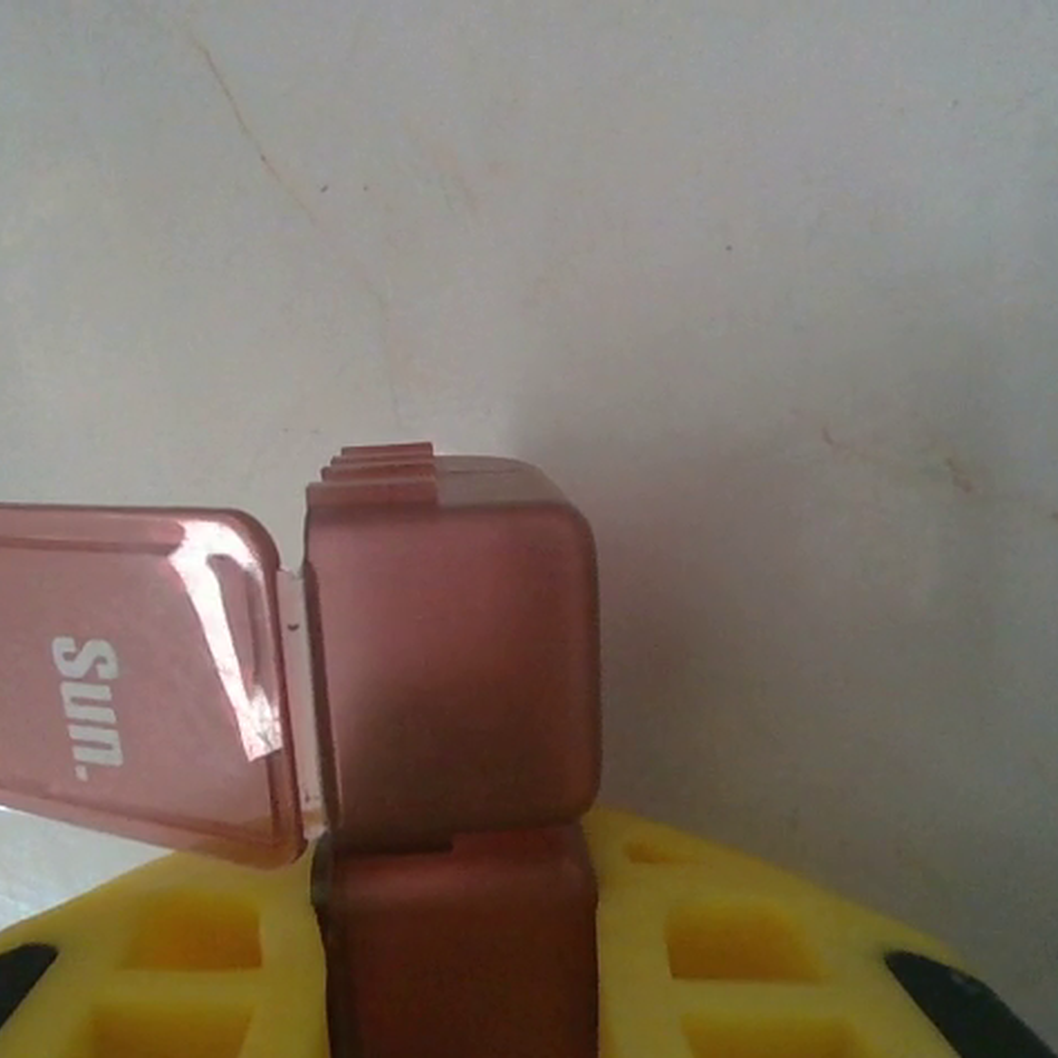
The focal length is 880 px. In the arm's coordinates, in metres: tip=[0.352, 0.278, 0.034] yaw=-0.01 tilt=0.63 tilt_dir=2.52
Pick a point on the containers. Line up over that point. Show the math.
Containers: pixel (449, 670)
Where the gripper would land: (542, 788)
Gap right in the image ~ 0.012 m, after correcting for the viewing angle (in raw pixels, the point is left of the landing spot)
Gap up in the image ~ 0.026 m
Image right, in the arm's axes = (cos(yaw), sin(yaw)) = (cos(-0.01), sin(-0.01)) = (1.000, -0.010)
Image up, in the arm's axes = (-sin(yaw), cos(yaw)) = (0.010, 1.000)
Move = gap right * image right + gap up * image up = 0.012 * (1.000, -0.010) + 0.026 * (0.010, 1.000) = (0.012, 0.026) m
Target = tip + move = (0.352, 0.278) + (0.012, 0.026) = (0.364, 0.304) m
Length of the move = sqrt(0.012**2 + 0.026**2) = 0.029 m
Lined up already (within 0.02 m)? 0.029 >= 0.02, so no
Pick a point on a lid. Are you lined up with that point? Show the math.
Lid: pixel (101, 708)
Where the gripper would land: (542, 788)
Gap right in the image ~ -0.017 m
Gap up in the image ~ 0.021 m
Image right, in the arm's axes = (cos(yaw), sin(yaw)) = (cos(-0.01), sin(-0.01)) = (1.000, -0.010)
Image up, in the arm's axes = (-sin(yaw), cos(yaw)) = (0.010, 1.000)
Move = gap right * image right + gap up * image up = -0.017 * (1.000, -0.010) + 0.021 * (0.010, 1.000) = (-0.017, 0.021) m
Target = tip + move = (0.352, 0.278) + (-0.017, 0.021) = (0.335, 0.299) m
Length of the move = sqrt((-0.017)**2 + 0.021**2) = 0.027 m
Lined up (within 0.02 m)? 0.027 >= 0.02, so no
